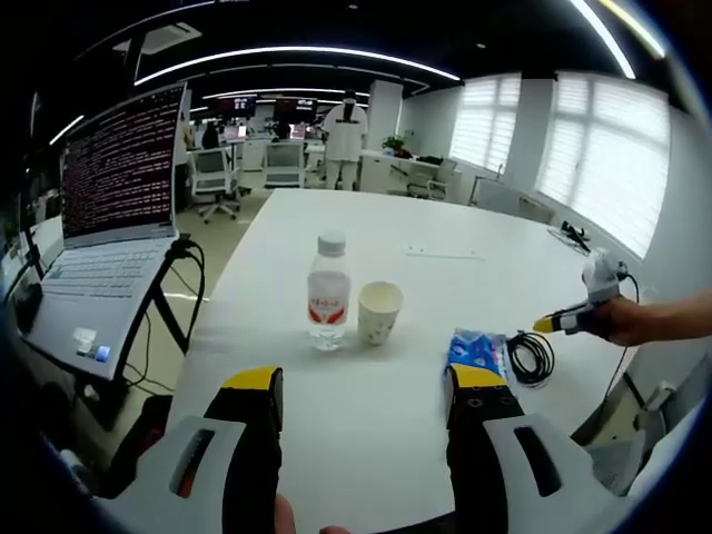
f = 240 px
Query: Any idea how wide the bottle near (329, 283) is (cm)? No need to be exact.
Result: 5 cm
